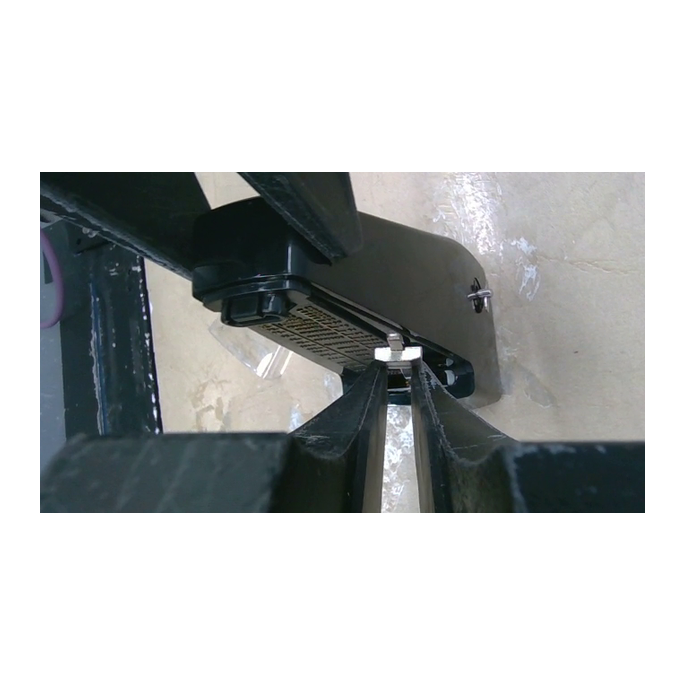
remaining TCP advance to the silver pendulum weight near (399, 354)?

~0.6 cm.

